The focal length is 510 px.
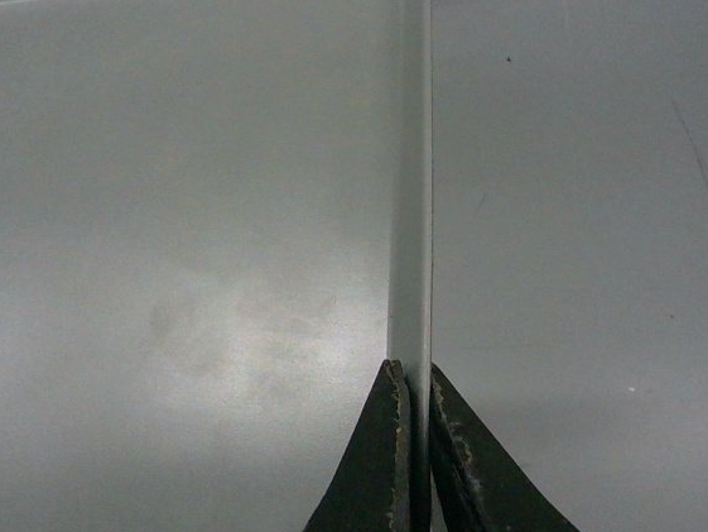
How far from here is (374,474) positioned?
6.8cm

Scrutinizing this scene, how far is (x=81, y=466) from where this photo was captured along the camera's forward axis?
0.371ft

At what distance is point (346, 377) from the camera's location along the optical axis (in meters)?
0.11

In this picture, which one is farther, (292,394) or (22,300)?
(22,300)

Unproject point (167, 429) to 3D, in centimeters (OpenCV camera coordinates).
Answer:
(-4.1, 3.6, 11.0)

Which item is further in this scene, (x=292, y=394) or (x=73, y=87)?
(x=73, y=87)

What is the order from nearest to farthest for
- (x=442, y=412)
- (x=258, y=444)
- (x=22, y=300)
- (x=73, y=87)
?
(x=442, y=412), (x=258, y=444), (x=22, y=300), (x=73, y=87)

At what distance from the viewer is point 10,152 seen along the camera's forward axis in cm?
15.0

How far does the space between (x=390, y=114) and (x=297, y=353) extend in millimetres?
66

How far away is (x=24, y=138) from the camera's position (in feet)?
0.50

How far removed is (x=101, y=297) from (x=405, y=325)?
0.07 metres

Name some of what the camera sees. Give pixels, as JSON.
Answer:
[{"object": "grey floor", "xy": [591, 268]}]

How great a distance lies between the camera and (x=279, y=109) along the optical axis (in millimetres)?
138

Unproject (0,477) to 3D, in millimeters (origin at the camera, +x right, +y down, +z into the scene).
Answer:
(-82, 49, 118)

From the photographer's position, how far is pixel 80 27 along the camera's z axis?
6.57 inches

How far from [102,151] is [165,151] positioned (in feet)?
0.07

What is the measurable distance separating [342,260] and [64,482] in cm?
8.0

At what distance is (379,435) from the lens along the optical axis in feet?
0.25
